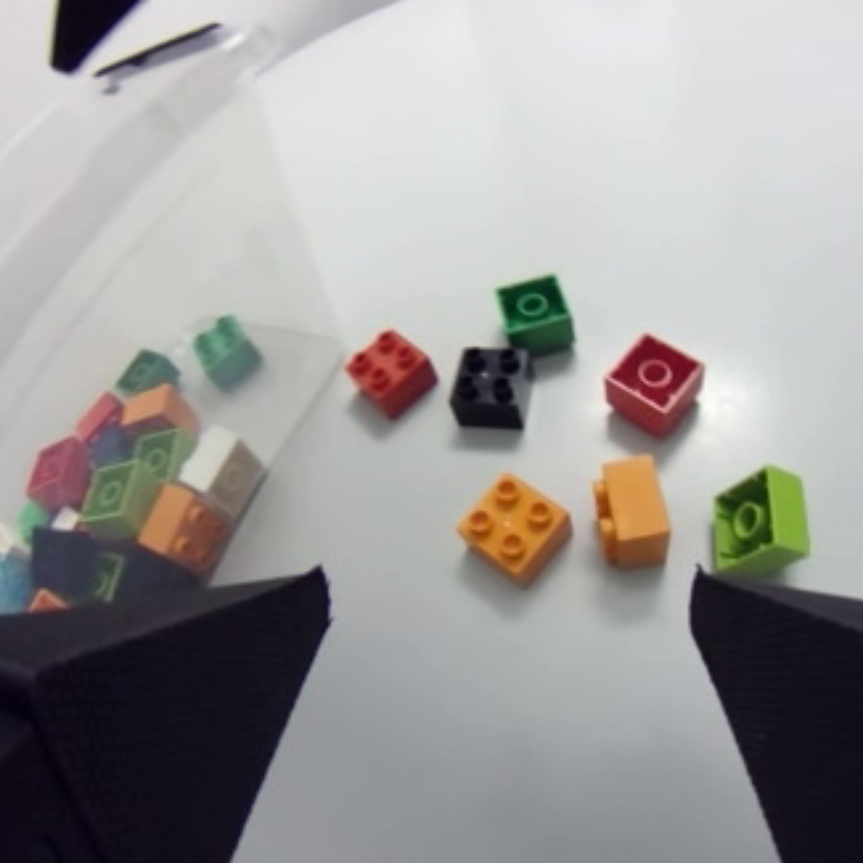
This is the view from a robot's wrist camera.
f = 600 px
Query: Quick check: width of the orange brick at (517, 528)?
[a] 0.9 inches
[b] 1.3 inches
Result: b
Query: In this picture, how far from the camera is the green brick at (758, 506)?
[a] 8.0 inches
[b] 4.7 inches
Result: a
